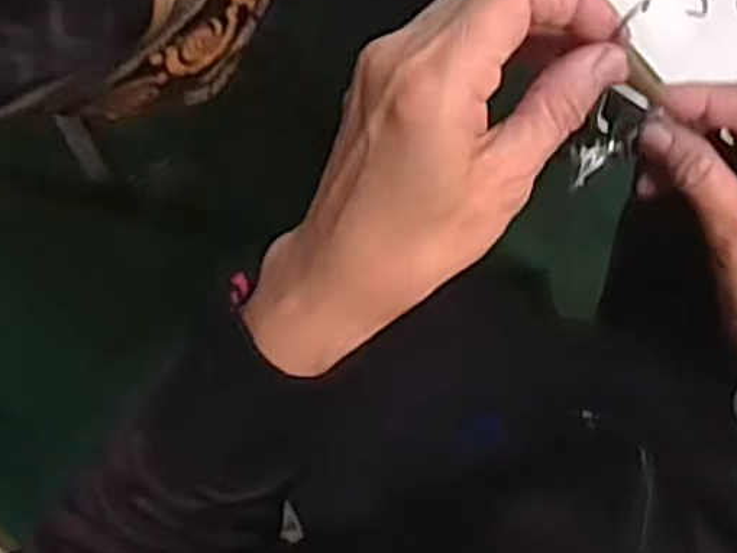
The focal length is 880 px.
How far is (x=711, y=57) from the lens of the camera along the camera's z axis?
16.80 inches

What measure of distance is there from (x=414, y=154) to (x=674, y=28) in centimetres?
24.6

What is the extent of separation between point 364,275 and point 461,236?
0.032 m

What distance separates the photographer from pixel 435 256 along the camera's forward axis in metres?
0.271

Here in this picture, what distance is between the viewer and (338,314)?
282 millimetres

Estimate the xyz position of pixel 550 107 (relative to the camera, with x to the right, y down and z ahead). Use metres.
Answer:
(0.055, -0.051, 0.263)

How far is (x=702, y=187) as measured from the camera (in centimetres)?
29.8

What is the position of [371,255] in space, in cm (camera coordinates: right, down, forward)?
(0.2, -0.6, 26.8)

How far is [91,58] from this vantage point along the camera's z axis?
47.5 cm

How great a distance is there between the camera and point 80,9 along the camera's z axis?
459mm

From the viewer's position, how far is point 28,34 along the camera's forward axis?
0.440 metres

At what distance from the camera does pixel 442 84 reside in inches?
9.58

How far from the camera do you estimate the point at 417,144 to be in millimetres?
248

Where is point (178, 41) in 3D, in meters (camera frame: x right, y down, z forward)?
(-0.102, -0.132, 0.535)
